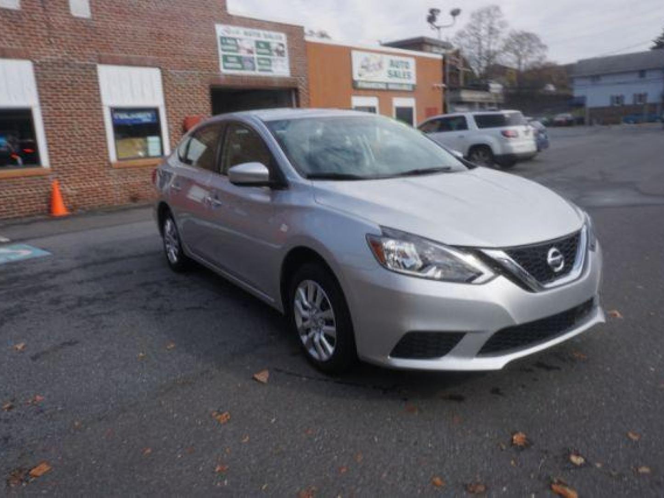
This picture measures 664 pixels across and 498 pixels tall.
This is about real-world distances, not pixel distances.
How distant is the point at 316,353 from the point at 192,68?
12.0 meters

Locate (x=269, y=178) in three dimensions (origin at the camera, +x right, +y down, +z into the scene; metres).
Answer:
(-0.43, -0.49, 3.79)

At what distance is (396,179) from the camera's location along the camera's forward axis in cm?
379

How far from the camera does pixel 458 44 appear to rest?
69.6m

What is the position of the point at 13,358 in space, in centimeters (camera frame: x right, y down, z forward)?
(-229, 79, 401)

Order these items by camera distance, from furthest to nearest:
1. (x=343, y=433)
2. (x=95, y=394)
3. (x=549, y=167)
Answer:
1. (x=549, y=167)
2. (x=95, y=394)
3. (x=343, y=433)

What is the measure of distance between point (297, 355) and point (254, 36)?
13.1 metres

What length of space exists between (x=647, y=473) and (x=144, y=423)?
8.26 ft

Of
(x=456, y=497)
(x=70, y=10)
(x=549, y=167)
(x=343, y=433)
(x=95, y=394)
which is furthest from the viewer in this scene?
(x=549, y=167)

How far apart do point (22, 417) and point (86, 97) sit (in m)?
10.3

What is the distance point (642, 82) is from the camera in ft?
212

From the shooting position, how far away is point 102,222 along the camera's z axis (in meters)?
10.4

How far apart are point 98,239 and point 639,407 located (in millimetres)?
7740

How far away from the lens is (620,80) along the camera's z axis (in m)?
66.4

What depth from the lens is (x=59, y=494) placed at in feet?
8.21

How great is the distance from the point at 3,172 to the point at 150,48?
432 cm

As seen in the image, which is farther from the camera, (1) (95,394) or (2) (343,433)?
(1) (95,394)

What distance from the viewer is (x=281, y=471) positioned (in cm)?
258

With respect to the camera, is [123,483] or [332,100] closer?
[123,483]

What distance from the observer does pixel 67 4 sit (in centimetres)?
1149

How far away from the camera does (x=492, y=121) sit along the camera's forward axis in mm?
16300

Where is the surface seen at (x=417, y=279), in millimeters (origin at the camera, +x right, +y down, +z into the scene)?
(441, 156, 2834)
